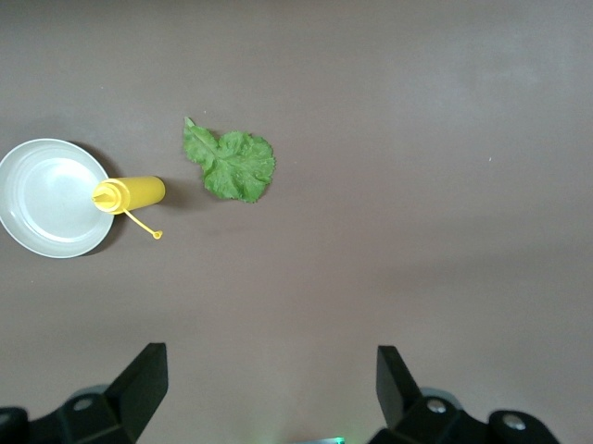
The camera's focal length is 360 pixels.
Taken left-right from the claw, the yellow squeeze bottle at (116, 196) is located 221 millimeters to the left.
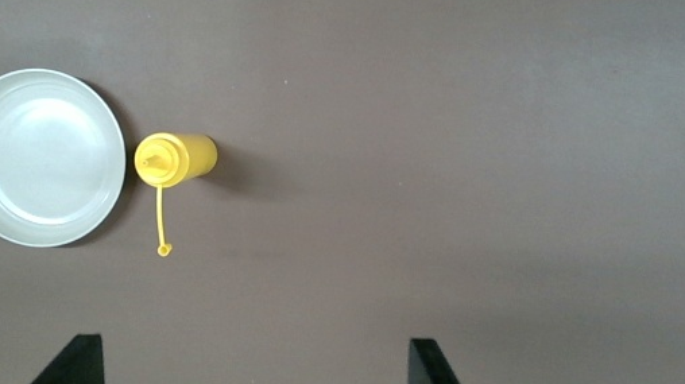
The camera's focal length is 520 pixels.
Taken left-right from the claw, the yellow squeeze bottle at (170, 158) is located 91 millimeters to the left.
